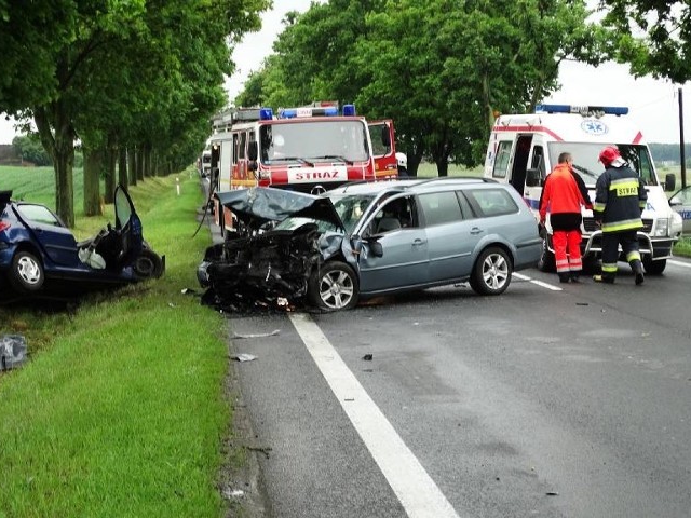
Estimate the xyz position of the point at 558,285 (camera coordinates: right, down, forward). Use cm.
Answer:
(312, 39, 1533)

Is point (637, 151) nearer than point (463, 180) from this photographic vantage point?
No

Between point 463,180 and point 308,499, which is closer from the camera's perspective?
point 308,499

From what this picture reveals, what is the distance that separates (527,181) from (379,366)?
27.6 feet

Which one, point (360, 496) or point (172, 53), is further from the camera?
point (172, 53)

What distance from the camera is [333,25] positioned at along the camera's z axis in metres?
55.5

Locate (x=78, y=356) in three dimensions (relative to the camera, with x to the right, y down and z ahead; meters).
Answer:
(-2.51, 0.92, 9.68)

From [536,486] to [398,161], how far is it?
17171 millimetres

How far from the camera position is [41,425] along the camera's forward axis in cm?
675

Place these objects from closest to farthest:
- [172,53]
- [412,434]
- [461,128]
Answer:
[412,434], [172,53], [461,128]

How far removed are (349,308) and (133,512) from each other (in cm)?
805

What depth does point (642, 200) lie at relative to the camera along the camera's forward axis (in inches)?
593

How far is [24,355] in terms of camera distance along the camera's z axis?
10840 millimetres

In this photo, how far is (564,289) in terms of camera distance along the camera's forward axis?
14.8 metres

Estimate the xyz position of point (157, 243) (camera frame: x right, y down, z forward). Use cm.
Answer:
(-437, -36, 2397)

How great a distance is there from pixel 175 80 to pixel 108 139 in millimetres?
11601

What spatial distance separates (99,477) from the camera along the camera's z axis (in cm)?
543

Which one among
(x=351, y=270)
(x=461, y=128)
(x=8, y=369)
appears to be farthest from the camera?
(x=461, y=128)

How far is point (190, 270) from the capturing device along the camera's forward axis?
17.3 m

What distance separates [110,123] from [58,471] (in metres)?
25.2

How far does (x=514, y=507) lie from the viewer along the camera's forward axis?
531cm

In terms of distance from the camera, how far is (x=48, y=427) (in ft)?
21.8

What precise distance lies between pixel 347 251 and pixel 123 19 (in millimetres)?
9611
